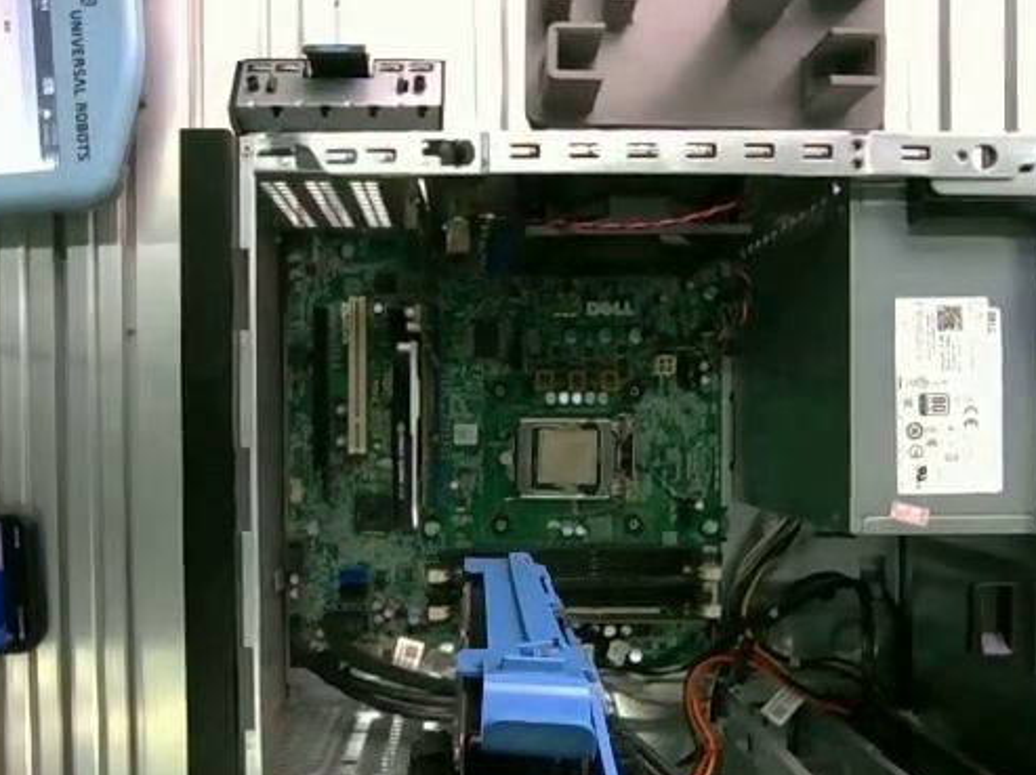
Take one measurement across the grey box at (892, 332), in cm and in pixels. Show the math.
Physical size: about 13.7 cm
Endpoints: (892, 185), (892, 534)
Apparent size = 534 - 185 = 349 px
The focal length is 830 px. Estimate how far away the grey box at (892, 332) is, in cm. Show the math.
Distance = focal length * physical size / apparent size = 830 * 13.7 / 349 = 32.6 cm
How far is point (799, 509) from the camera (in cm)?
37.9
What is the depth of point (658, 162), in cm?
30.8
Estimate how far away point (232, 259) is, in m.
0.310
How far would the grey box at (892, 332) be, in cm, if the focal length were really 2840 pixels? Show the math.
Distance = focal length * physical size / apparent size = 2840 * 13.7 / 349 = 111.5 cm
